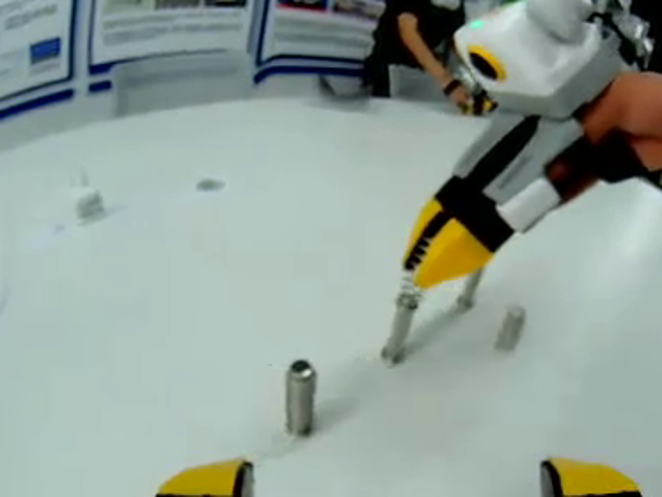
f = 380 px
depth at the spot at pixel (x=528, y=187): 17.3 centimeters
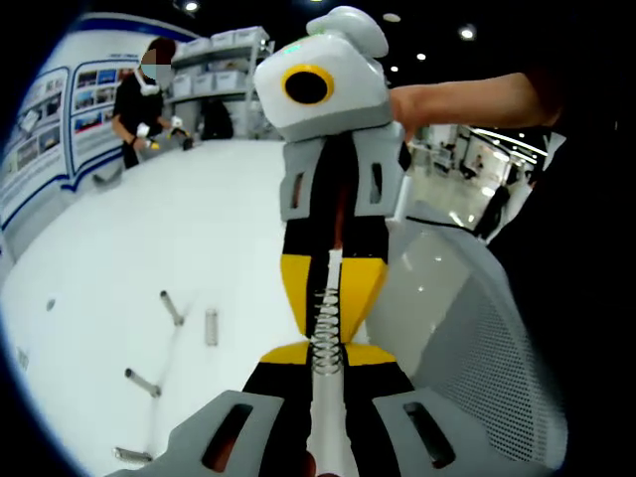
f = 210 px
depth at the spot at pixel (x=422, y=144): 484.1 centimeters
